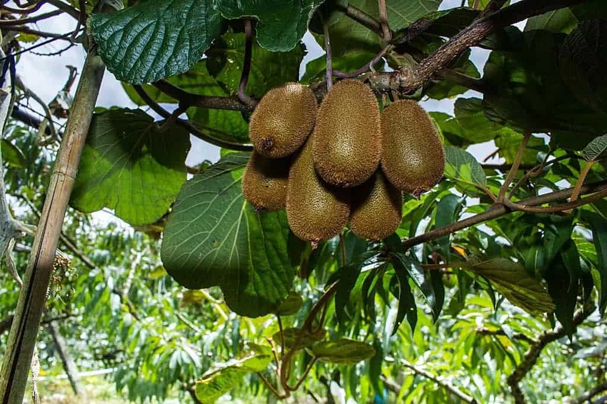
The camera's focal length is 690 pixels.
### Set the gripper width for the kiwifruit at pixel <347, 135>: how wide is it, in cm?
4 cm, roughly.

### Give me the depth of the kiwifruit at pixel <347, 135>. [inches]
Looks like 15 in.

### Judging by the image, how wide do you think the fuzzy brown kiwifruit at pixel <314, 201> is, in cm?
Probably around 4 cm.

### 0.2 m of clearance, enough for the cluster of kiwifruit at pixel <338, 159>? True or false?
true

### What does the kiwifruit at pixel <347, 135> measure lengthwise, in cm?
Roughly 6 cm at its longest.

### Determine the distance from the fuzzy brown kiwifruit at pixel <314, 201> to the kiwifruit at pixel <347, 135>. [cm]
~5 cm

